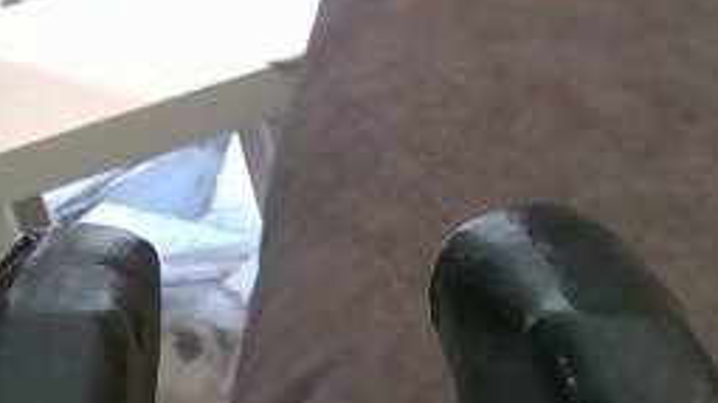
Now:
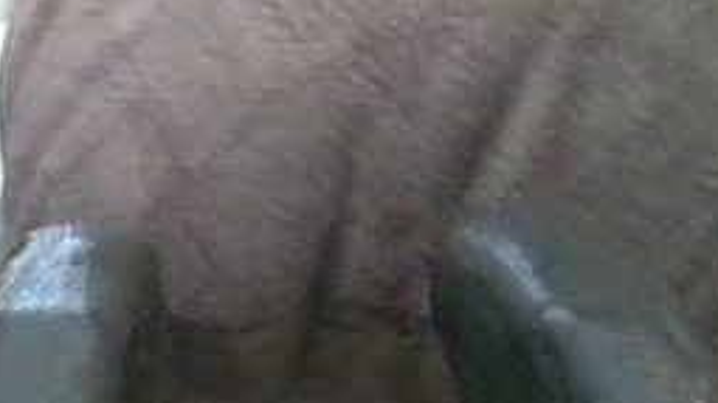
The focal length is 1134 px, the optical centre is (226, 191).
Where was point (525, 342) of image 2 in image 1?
on the gripper
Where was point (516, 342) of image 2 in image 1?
on the gripper
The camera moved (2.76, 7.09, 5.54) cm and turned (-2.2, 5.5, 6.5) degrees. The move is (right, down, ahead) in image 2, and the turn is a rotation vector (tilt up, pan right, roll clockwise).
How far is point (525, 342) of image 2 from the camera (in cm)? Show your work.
Same point in image 1: it moves with the camera, so can't triangulate
Depth by eye ≈ 7.6 cm
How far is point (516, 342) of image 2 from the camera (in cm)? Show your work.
Same point in image 1: it moves with the camera, so can't triangulate
Depth by eye ≈ 7.7 cm
